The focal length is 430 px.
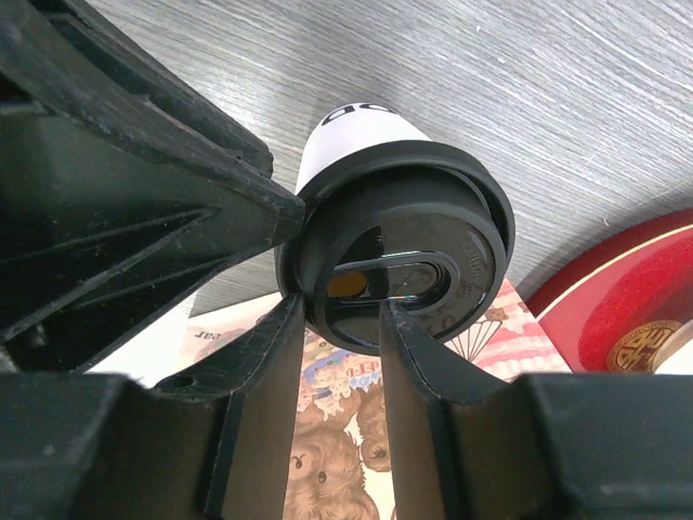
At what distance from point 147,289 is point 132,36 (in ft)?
0.521

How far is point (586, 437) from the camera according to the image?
3.1 centimetres

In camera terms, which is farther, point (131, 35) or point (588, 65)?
point (588, 65)

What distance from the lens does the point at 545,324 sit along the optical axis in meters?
0.333

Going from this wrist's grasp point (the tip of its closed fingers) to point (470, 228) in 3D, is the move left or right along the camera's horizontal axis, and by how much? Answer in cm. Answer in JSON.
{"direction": "right", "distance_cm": 4.1}

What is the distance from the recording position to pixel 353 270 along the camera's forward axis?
0.135 meters

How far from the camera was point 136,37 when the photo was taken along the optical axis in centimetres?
20.2

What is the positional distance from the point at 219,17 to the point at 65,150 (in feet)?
0.546

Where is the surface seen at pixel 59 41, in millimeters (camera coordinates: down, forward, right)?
(-31, 59, -41)

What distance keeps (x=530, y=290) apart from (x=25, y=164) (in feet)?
1.055

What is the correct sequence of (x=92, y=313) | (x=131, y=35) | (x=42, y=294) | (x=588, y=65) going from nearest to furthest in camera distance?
(x=42, y=294) < (x=92, y=313) < (x=131, y=35) < (x=588, y=65)

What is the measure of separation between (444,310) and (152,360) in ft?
0.837

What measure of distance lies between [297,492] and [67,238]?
0.479 feet

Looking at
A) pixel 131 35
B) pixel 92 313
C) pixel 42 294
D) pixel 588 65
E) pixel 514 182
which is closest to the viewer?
pixel 42 294

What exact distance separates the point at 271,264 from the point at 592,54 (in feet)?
0.739

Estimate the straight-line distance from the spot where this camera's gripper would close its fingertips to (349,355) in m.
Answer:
0.088

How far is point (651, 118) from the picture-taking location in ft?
0.834

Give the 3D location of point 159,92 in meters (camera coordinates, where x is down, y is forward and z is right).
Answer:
(-0.038, 0.096, -0.043)

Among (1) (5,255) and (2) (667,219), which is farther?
(2) (667,219)

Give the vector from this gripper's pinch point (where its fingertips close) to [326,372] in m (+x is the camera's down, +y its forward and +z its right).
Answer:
(0.042, 0.077, -0.009)

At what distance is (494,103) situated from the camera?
0.783 ft

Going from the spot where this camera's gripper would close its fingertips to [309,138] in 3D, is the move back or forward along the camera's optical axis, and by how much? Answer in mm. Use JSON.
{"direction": "forward", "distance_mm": 89}

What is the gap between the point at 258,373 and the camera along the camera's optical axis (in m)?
0.080

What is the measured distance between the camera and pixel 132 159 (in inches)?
3.03

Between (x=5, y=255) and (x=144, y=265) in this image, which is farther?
(x=144, y=265)

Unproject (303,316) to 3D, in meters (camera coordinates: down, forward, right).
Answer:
(0.018, 0.136, -0.014)

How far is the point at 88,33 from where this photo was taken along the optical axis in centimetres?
8.1
